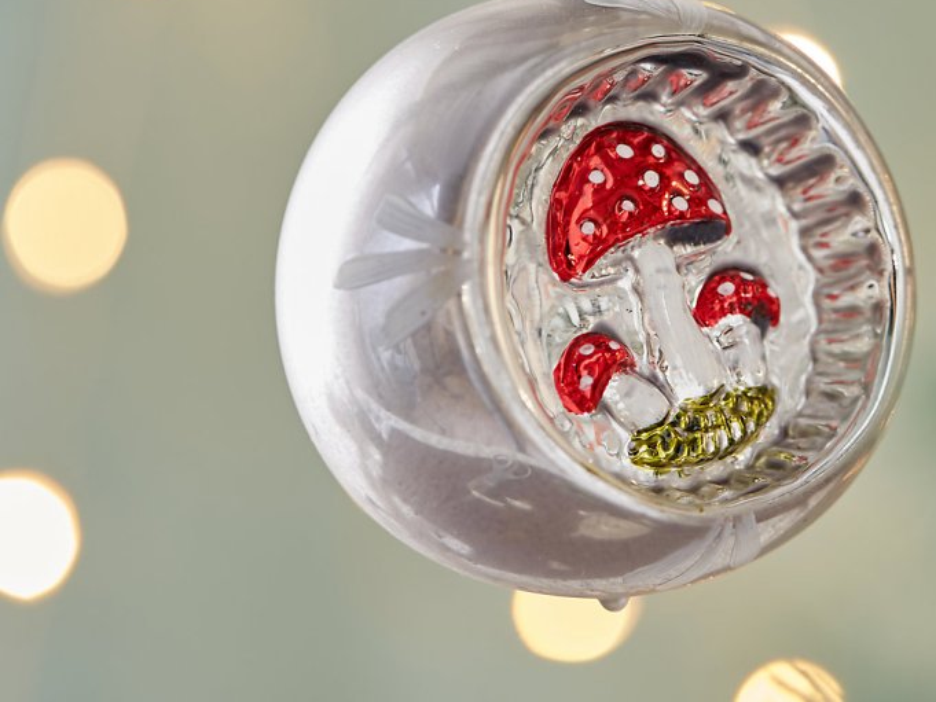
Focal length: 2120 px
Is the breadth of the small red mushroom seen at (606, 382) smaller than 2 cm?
Yes
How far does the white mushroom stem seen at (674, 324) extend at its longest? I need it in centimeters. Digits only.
2.1
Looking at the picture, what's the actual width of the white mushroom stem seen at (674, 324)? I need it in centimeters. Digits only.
0.6
